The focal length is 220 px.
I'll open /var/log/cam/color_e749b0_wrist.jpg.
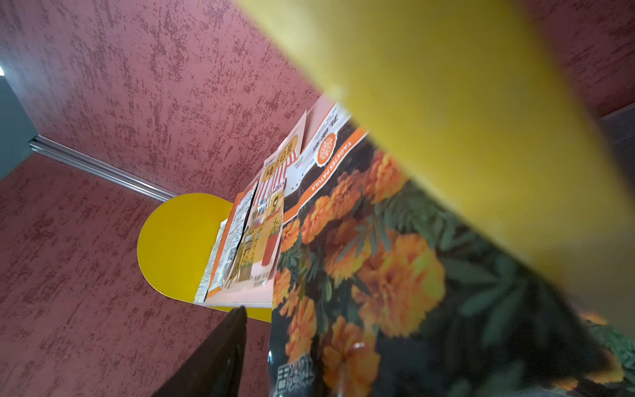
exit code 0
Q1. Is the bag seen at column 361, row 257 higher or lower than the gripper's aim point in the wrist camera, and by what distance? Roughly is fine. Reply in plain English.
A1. 1 inch up relative to the gripper axis.

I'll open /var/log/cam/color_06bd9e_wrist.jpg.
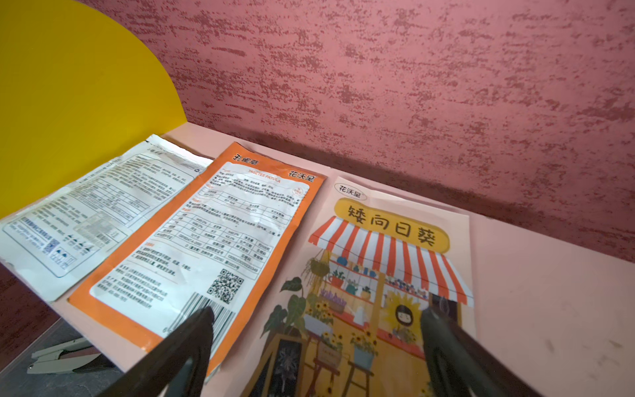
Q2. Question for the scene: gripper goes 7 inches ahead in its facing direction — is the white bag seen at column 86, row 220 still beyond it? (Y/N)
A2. N

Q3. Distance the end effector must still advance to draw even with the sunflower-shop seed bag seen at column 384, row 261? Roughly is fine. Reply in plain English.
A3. 2 inches along the approach axis.

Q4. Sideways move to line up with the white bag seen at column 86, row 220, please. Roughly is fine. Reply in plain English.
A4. Roughly 7 inches to the left for the white bag seen at column 86, row 220.

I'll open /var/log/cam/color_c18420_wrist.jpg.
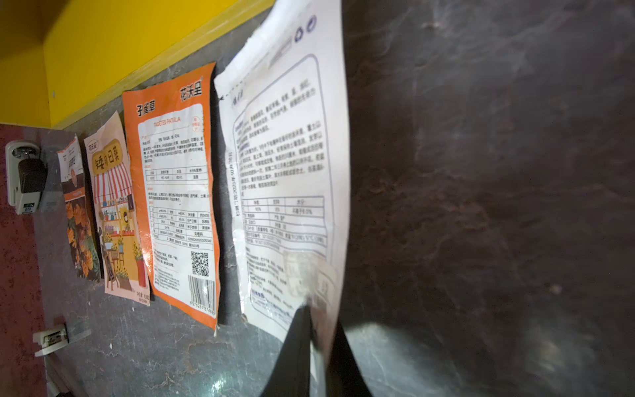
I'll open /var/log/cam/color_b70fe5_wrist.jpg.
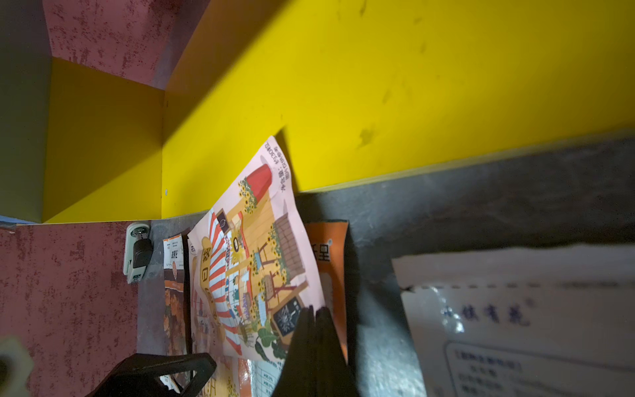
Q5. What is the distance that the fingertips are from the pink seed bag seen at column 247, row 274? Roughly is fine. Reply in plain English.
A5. About 3 inches straight-line.

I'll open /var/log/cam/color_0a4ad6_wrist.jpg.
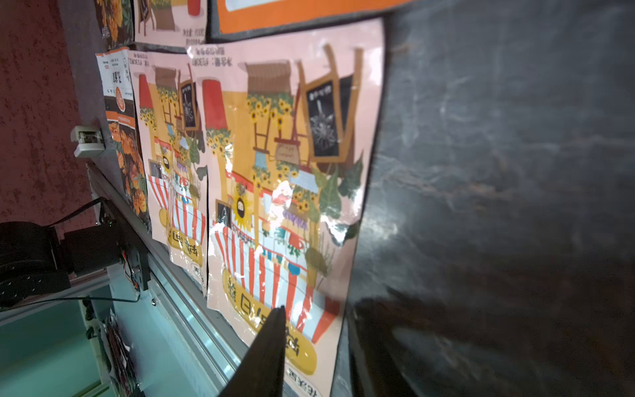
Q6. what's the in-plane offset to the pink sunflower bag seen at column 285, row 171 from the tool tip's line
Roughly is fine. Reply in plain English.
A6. The move is 1 inch to the left and 2 inches up.

